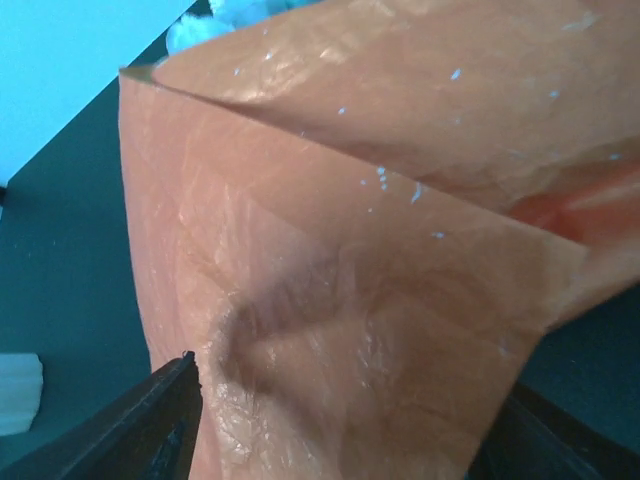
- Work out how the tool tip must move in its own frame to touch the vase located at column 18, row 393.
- Left 30.9 centimeters / down 23.9 centimeters / forward 20.9 centimeters
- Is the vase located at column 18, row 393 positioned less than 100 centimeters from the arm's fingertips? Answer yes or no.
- Yes
